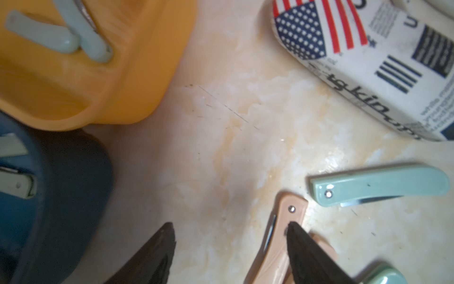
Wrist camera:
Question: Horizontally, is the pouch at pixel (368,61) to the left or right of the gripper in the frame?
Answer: right

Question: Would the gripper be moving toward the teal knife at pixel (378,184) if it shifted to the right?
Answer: yes

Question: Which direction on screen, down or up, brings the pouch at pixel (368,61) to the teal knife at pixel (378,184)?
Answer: down

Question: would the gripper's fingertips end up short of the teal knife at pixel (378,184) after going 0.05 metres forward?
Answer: no

